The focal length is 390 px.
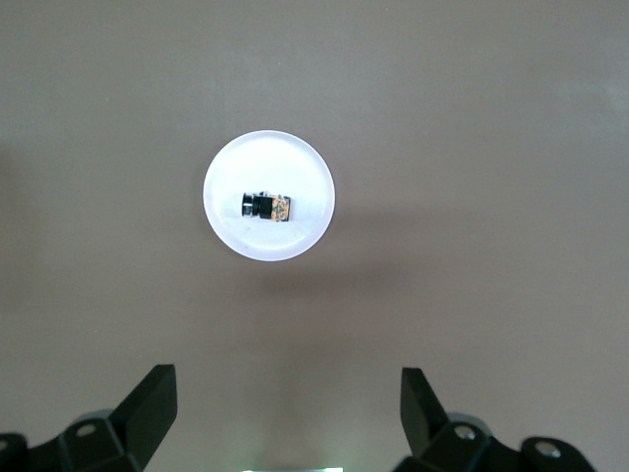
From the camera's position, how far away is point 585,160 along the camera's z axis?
22.17 inches

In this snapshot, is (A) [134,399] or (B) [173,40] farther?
(B) [173,40]

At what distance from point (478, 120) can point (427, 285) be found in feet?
0.836

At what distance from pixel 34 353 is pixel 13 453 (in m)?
0.639

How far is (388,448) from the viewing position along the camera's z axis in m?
0.659

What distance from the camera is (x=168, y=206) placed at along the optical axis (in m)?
0.562

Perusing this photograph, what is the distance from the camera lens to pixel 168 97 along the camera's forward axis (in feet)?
1.738

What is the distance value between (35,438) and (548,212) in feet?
2.963

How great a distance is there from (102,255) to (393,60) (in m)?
0.507

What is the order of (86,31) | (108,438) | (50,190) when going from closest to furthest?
(108,438) < (86,31) < (50,190)

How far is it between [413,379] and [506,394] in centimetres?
62.3

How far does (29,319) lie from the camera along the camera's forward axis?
0.593m

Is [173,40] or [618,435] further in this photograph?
[618,435]

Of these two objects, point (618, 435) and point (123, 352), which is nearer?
point (123, 352)

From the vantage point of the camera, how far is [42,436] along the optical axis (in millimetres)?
637

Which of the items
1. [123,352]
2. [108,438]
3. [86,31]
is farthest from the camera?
[123,352]

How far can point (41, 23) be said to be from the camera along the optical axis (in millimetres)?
507

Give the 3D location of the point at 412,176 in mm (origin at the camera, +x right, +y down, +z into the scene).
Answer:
(144, -87, 562)

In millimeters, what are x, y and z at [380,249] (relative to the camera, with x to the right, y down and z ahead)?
(100, 21, 584)

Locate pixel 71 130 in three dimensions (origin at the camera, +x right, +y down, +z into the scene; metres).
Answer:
(-0.340, -0.147, 0.535)

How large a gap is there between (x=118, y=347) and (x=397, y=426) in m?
0.478

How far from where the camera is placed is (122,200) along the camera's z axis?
558mm

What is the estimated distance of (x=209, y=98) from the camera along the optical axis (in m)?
0.532
